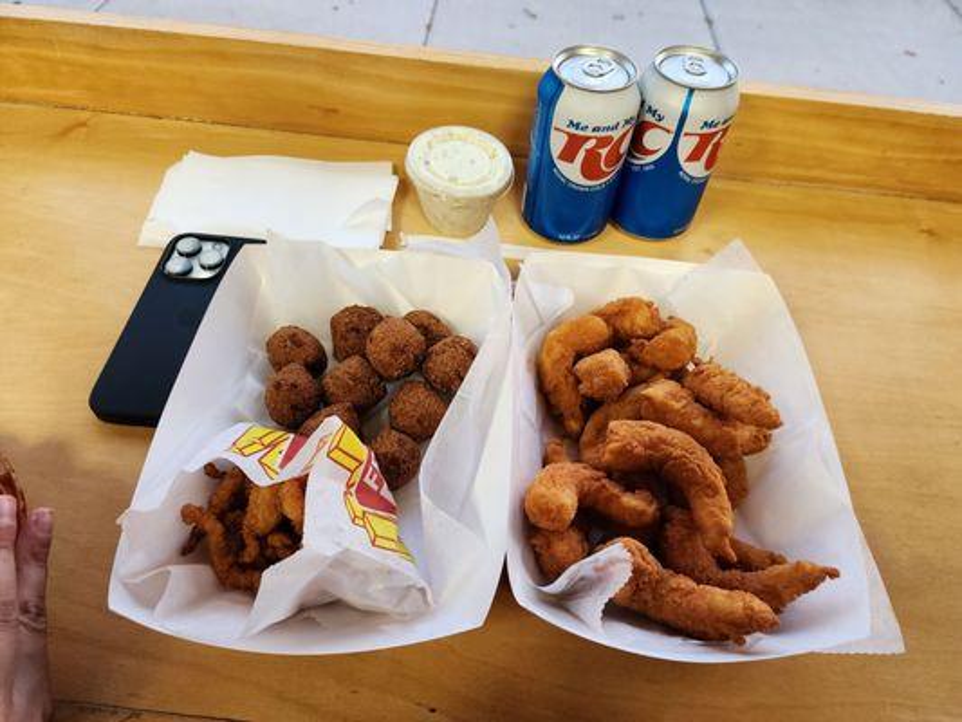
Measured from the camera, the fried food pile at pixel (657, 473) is 522mm away.
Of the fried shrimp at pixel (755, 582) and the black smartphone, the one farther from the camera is the black smartphone.
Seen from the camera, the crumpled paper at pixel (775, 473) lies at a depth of 541mm.
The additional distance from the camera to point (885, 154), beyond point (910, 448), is 143mm.
